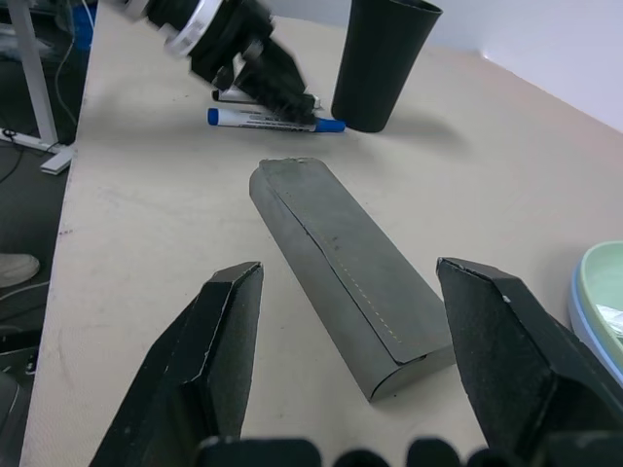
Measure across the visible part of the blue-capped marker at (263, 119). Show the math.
True size ≈ 12.3 cm
Edge pixels: (207, 116), (345, 125)
Size in pixels = √((345 - 207)² + (125 - 116)²) = 138 px
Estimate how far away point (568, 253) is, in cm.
28.8
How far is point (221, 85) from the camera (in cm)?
28.4
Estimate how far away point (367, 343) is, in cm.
15.2
